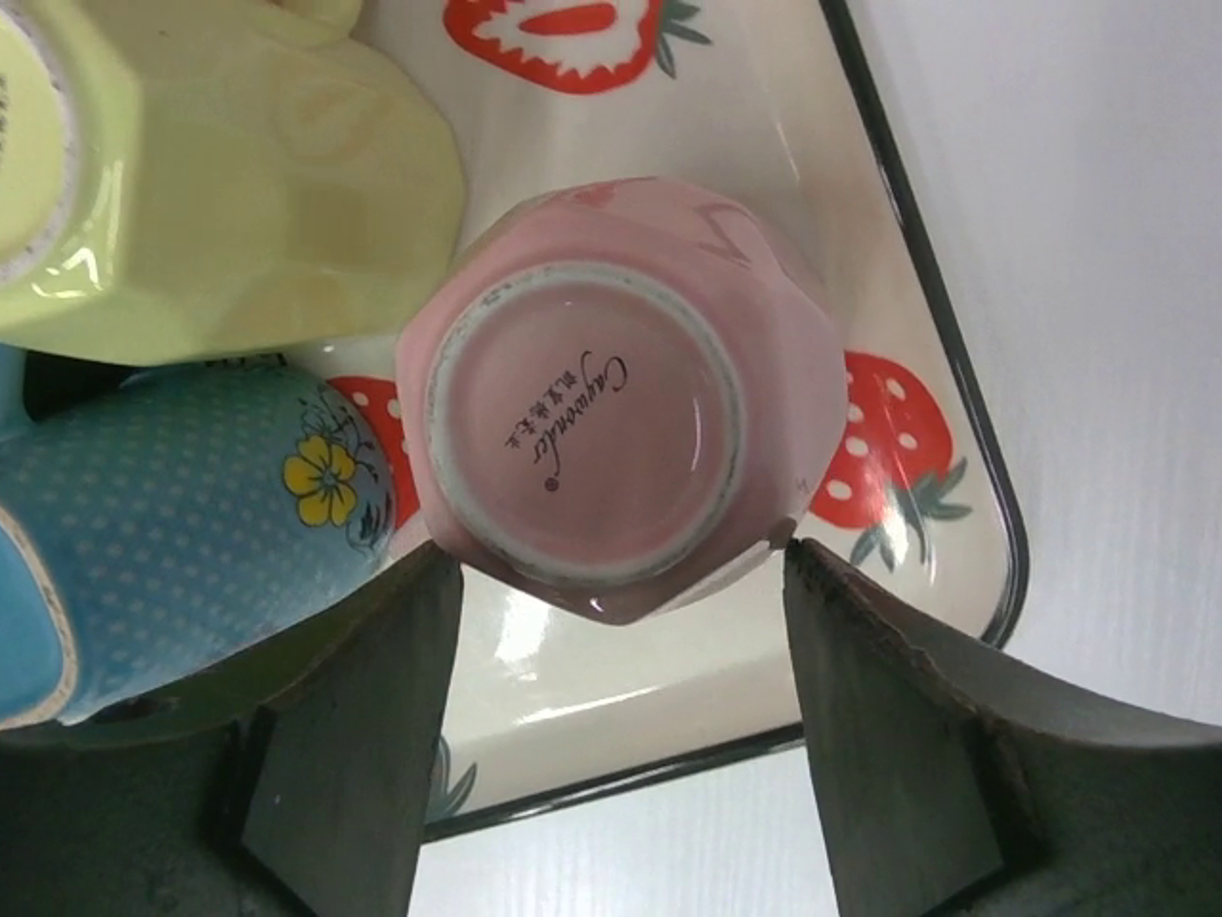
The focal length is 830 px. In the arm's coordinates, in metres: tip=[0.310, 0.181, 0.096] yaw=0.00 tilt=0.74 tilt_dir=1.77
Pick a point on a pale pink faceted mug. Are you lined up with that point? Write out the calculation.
Pale pink faceted mug: at (623, 362)
Spot straight below the gripper: (619, 554)
Error right in the image ≈ 0.005 m
Error up in the image ≈ 0.035 m
Image right, in the arm's axes = (cos(yaw), sin(yaw)) = (cos(0.00), sin(0.00)) = (1.000, 0.000)
Image up, in the arm's axes = (-sin(yaw), cos(yaw)) = (0.000, 1.000)
Move = error right × image right + error up × image up = 0.005 × (1.000, 0.000) + 0.035 × (0.000, 1.000) = (0.005, 0.035) m
Target = tip + move = (0.310, 0.181) + (0.005, 0.035) = (0.315, 0.216) m
Length of the move = √(0.005² + 0.035²) = 0.035 m
Lined up (within 0.02 m)? 0.035 ≥ 0.02, so no
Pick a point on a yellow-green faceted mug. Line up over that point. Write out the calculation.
Yellow-green faceted mug: at (146, 180)
Spot straight below the gripper: (619, 554)
Error right in the image ≈ -0.070 m
Error up in the image ≈ 0.063 m
Image right, in the arm's axes = (cos(yaw), sin(yaw)) = (cos(0.00), sin(0.00)) = (1.000, 0.000)
Image up, in the arm's axes = (-sin(yaw), cos(yaw)) = (0.000, 1.000)
Move = error right × image right + error up × image up = -0.070 × (1.000, 0.000) + 0.063 × (0.000, 1.000) = (-0.070, 0.063) m
Target = tip + move = (0.310, 0.181) + (-0.070, 0.063) = (0.240, 0.244) m
Length of the move = √((-0.070)² + 0.063²) = 0.094 m
Lined up before moving (within 0.02 m)? 0.094 ≥ 0.02, so no
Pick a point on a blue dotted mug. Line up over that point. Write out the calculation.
Blue dotted mug: at (117, 535)
Spot straight below the gripper: (619, 554)
Error right in the image ≈ -0.100 m
Error up in the image ≈ 0.000 m
Image right, in the arm's axes = (cos(yaw), sin(yaw)) = (cos(0.00), sin(0.00)) = (1.000, 0.000)
Image up, in the arm's axes = (-sin(yaw), cos(yaw)) = (0.000, 1.000)
Move = error right × image right + error up × image up = -0.100 × (1.000, 0.000) + 0.000 × (0.000, 1.000) = (-0.100, 0.000) m
Target = tip + move = (0.310, 0.181) + (-0.100, 0.000) = (0.210, 0.181) m
Length of the move = √((-0.100)² + 0.000²) = 0.100 m
Lined up before moving (within 0.02 m)? 0.100 ≥ 0.02, so no
